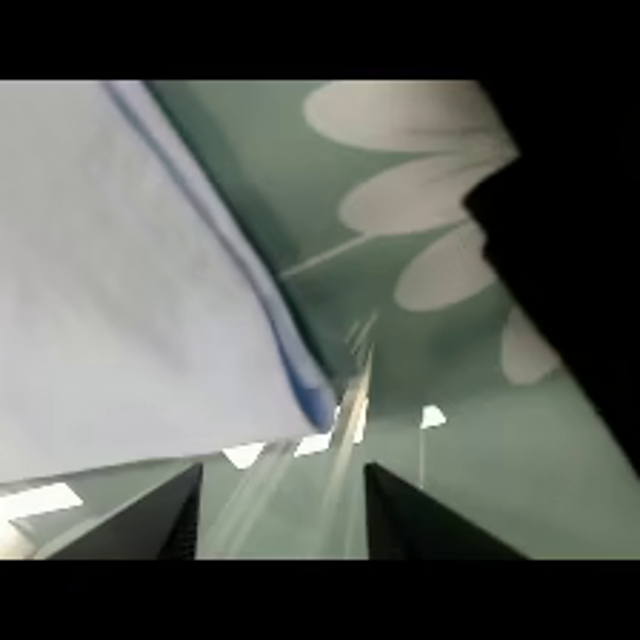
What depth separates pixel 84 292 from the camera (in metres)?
0.214

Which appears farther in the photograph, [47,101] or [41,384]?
[41,384]

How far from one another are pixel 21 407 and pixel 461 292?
201 mm

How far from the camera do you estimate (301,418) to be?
210 millimetres

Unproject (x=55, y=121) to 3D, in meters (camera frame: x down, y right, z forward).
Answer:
(-0.062, -0.059, 0.173)

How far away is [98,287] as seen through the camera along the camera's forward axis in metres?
0.209

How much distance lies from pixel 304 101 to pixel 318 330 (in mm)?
63

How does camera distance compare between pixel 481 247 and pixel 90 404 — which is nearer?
pixel 481 247

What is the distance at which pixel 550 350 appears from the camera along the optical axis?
15.6cm

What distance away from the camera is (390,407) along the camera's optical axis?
0.191 m

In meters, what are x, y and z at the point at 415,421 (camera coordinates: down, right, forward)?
(0.019, 0.040, 0.190)

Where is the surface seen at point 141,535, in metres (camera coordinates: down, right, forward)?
(0.039, -0.029, 0.141)

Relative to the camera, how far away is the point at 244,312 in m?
0.190

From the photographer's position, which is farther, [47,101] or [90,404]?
[90,404]

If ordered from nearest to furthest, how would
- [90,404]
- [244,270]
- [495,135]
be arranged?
1. [495,135]
2. [244,270]
3. [90,404]

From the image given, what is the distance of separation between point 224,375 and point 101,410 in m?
0.070

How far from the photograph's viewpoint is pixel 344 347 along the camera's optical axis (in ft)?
0.600

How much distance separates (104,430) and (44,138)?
124mm

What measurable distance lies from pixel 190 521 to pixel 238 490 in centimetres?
7.9

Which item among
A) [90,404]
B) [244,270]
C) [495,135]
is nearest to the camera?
[495,135]

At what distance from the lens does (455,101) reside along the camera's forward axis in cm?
12.9

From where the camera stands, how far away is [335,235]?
0.160 m

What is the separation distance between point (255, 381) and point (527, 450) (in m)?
0.082
